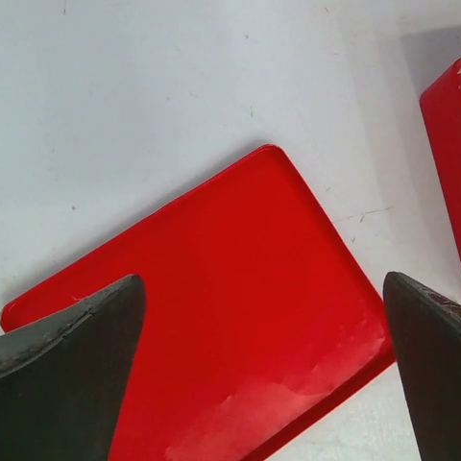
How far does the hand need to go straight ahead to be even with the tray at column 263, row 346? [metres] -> 0.055
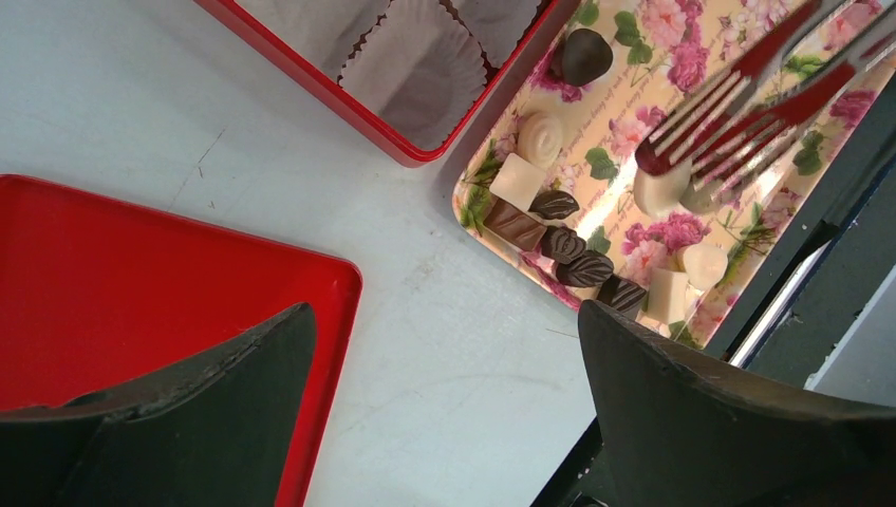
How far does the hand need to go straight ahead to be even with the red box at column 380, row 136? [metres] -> 0.121
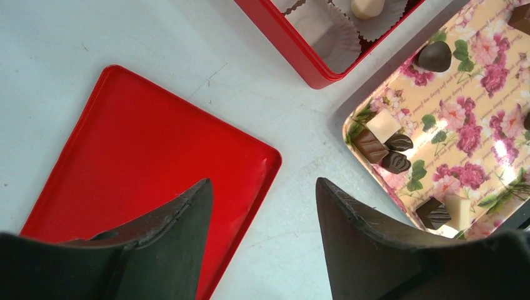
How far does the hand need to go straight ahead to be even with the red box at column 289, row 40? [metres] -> 0.145
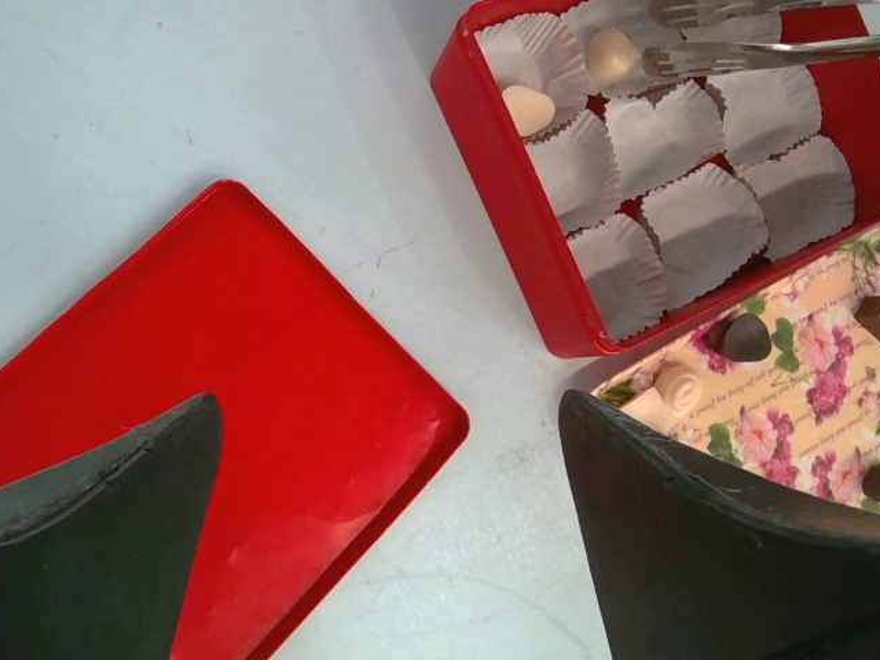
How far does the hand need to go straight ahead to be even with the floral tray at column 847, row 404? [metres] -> 0.132
